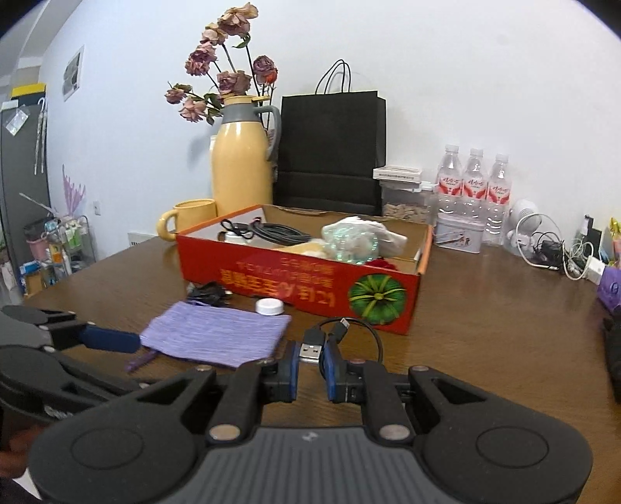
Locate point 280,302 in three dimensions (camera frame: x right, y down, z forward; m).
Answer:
(-0.036, 0.026, 0.329)

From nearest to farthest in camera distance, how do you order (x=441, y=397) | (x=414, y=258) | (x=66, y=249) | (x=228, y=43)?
1. (x=441, y=397)
2. (x=414, y=258)
3. (x=228, y=43)
4. (x=66, y=249)

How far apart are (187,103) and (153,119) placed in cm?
54.0

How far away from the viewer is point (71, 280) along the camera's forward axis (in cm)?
40.1

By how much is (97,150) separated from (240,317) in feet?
5.318

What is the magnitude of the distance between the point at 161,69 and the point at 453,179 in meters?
1.161

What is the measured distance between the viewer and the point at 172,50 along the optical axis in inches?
30.53

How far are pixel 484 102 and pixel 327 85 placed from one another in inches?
16.20

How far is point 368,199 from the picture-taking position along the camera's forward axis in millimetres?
620

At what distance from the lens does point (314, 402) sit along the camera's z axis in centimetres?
21.1

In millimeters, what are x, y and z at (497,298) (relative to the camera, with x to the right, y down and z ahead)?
(277, 29, 365)

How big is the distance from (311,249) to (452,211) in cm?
44.0

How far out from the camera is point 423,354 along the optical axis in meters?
0.262

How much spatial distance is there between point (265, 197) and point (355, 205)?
20.6cm

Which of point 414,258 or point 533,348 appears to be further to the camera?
point 414,258

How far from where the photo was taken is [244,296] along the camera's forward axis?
361 millimetres

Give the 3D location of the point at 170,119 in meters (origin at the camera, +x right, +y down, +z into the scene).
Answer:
(-0.547, -0.623, 0.901)

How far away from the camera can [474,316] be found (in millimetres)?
323

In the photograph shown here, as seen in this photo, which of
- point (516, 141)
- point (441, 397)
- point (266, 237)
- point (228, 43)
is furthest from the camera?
point (228, 43)

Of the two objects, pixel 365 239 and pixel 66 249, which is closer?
pixel 365 239

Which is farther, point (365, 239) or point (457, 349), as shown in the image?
point (365, 239)

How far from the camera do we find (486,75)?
471 mm

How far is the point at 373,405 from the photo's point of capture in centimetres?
6.7
